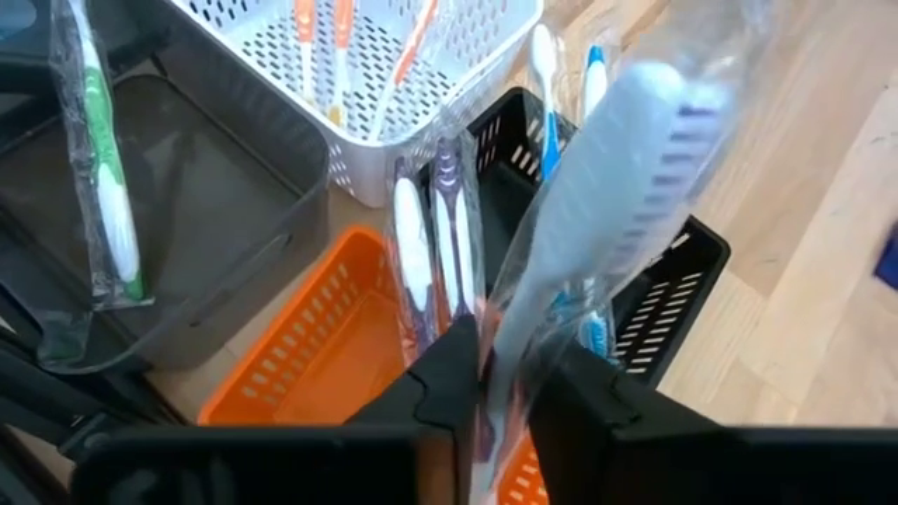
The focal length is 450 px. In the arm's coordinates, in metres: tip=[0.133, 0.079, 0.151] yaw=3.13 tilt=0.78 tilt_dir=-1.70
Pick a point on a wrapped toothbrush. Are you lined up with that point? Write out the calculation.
Wrapped toothbrush: at (618, 184)
Spot straight below the gripper: (494, 331)
Offset right in the image ≈ 0.006 m
Offset up in the image ≈ 0.006 m
Image right, in the arm's axes = (cos(yaw), sin(yaw)) = (cos(3.13), sin(3.13)) = (-1.000, 0.012)
Image up, in the arm's axes = (-sin(yaw), cos(yaw)) = (-0.012, -1.000)
Move = offset right × image right + offset up × image up = 0.006 × (-1.000, 0.012) + 0.006 × (-0.012, -1.000) = (-0.006, -0.006) m
New position = tip + move = (0.133, 0.079) + (-0.006, -0.006) = (0.127, 0.073) m
Distance to move = √((-0.006)² + (-0.006)²) = 0.008 m
Lined up (within 0.02 m)? 0.008 < 0.02, so yes
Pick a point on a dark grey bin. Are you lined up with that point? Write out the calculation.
Dark grey bin: at (212, 211)
Spot straight below the gripper: (494, 331)
Offset right in the image ≈ -0.139 m
Offset up in the image ≈ 0.107 m
Image right, in the arm's axes = (cos(yaw), sin(yaw)) = (cos(3.13), sin(3.13)) = (-1.000, 0.012)
Image up, in the arm's axes = (-sin(yaw), cos(yaw)) = (-0.012, -1.000)
Move = offset right × image right + offset up × image up = -0.139 × (-1.000, 0.012) + 0.107 × (-0.012, -1.000) = (0.138, -0.109) m
New position = tip + move = (0.133, 0.079) + (0.138, -0.109) = (0.271, -0.030) m
Distance to move = √(0.138² + (-0.109)²) = 0.176 m
Lined up (within 0.02 m)? 0.176 ≥ 0.02, so no
